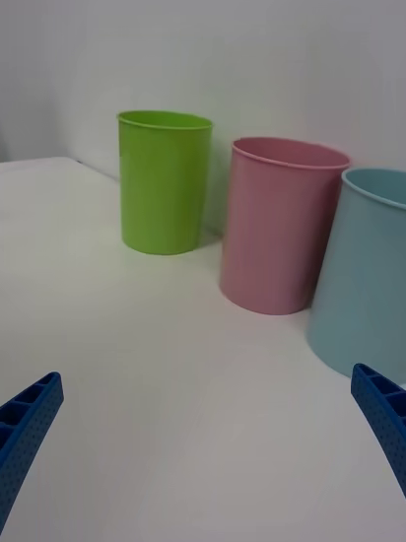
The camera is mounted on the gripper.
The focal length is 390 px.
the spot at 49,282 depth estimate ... 22.8 inches
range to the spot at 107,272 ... 24.3 inches
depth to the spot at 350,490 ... 13.4 inches
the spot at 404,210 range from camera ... 14.1 inches
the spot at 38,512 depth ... 11.9 inches
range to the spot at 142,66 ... 31.9 inches
